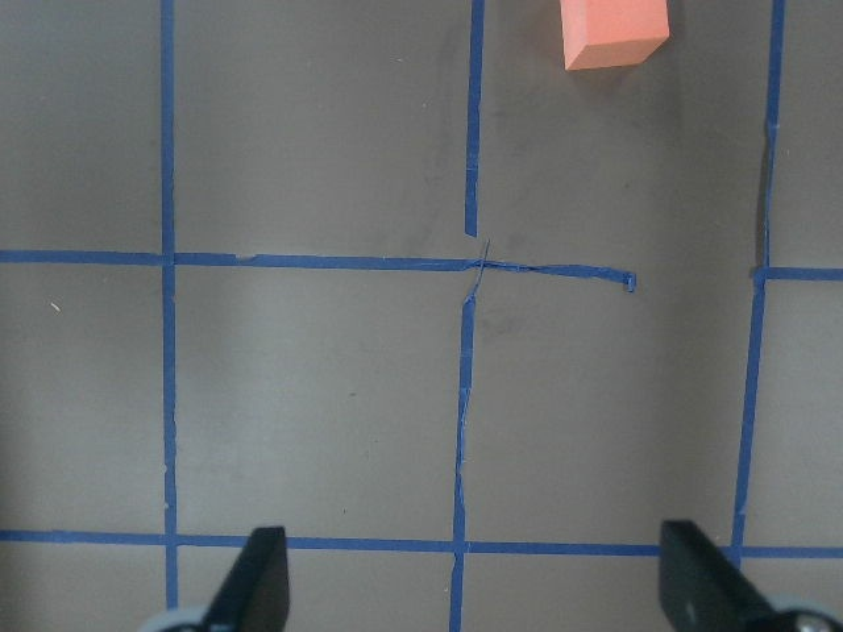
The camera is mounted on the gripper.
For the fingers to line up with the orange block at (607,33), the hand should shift 0.11 meters right.
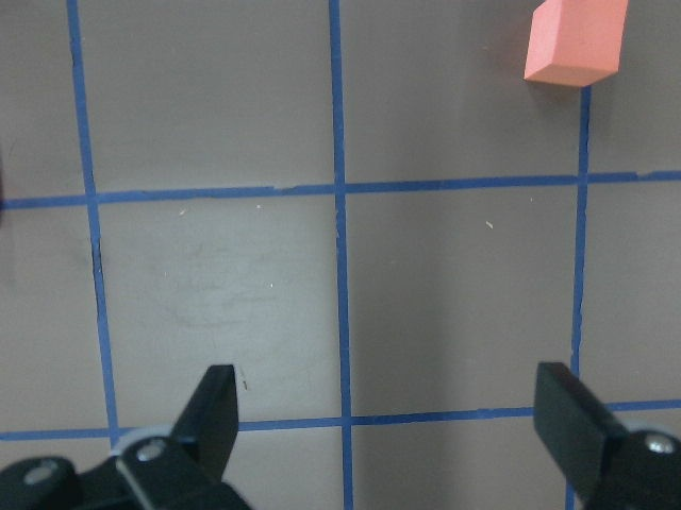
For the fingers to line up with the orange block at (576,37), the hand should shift 0.17 meters right.
